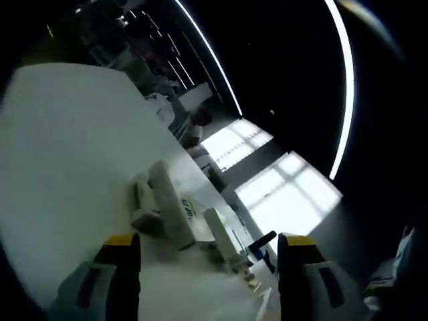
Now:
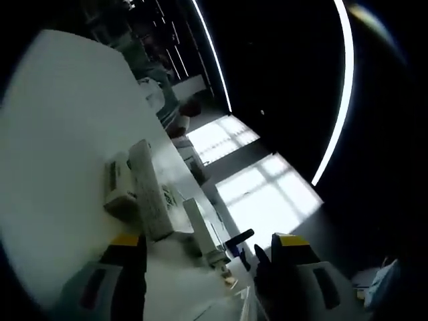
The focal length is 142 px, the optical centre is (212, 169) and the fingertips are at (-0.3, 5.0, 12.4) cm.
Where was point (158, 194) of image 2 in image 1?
[179, 209]
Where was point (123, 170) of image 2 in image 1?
[145, 190]
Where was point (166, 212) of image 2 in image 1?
[187, 224]
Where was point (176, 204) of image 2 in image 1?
[196, 216]
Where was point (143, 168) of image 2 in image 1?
[163, 187]
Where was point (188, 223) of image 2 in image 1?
[209, 231]
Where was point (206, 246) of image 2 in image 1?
[227, 252]
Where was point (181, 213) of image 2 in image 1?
[202, 223]
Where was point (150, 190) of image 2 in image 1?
[172, 206]
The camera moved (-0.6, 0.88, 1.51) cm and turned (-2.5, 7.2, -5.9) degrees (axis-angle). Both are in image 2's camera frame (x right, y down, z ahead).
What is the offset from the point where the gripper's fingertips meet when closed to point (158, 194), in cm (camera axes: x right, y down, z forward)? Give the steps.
Same point in image 1: (179, 209)
Lens distortion: small
With the camera's turn undone = (179, 209) rotated by (2.5, -7.2, 5.9) degrees = (156, 199)
Shift in y = 199 - 194 = 5 px, too small to triangulate
Depth by eye ~ 13.1 cm
Right of the camera ~ -5.3 cm
Down from the camera ~ 2.5 cm
Offset = (right, down, depth) - fingertips = (-5.3, 2.5, 13.1) - (-0.3, 5.0, 12.4) = (-5.0, -2.5, 0.7) cm
Is that point where the fingertips would close? no
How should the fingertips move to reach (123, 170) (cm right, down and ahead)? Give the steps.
Same point in image 1: (145, 190)
Lens distortion: too large to triangulate
Depth by eye ~ 13.3 cm
Right of the camera ~ -9.7 cm
Down from the camera ~ 0.1 cm
Offset = (right, down, depth) - fingertips = (-9.7, 0.1, 13.3) - (-0.3, 5.0, 12.4) = (-9.4, -4.9, 0.9) cm
Is that point where the fingertips would close? no
